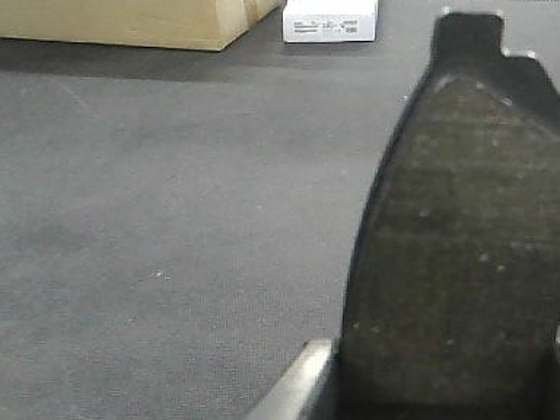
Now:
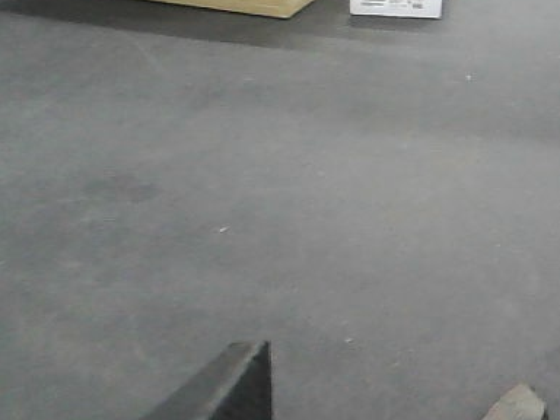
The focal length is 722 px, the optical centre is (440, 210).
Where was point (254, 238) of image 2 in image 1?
[192, 280]
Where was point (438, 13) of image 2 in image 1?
[372, 36]
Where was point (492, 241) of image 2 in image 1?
hidden
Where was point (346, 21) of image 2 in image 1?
[280, 49]
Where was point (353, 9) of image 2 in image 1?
[287, 37]
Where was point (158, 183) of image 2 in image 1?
[90, 231]
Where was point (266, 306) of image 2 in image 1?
[206, 350]
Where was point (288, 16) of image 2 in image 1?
[220, 49]
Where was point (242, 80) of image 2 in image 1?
[175, 118]
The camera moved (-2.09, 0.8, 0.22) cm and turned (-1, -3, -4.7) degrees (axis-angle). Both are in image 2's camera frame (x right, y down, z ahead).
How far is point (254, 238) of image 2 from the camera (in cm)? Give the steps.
Same point in image 1: (192, 280)
Lens distortion: small
Without the rotation = (192, 280) rotated by (1, 3, 4.7) degrees = (230, 248)
Parallax in x = 230 - 254 = -24 px
Pixels from centre = 230 - 440 = -210 px
Depth = (focal length · move right - pixels from centre · move ahead) / parallax = (722 · (-2.09) - (-210) · 0.22) / (-24) = (-1508.98 - (-46.2)) / (-24) = -1462.78 / (-24) = 60.9 cm
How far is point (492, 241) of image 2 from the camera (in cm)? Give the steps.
Same point in image 1: hidden, so can't triangulate
Depth by eye ≈ 62.4 cm
